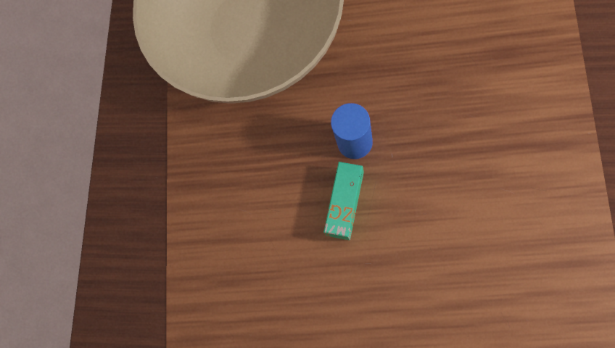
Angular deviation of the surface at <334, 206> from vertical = 90 degrees
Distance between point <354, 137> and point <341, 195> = 5 cm
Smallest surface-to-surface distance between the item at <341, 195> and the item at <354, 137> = 1 cm
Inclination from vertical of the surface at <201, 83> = 44 degrees
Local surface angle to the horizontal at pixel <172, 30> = 41 degrees
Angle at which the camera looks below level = 74 degrees
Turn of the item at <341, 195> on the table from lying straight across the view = 78 degrees
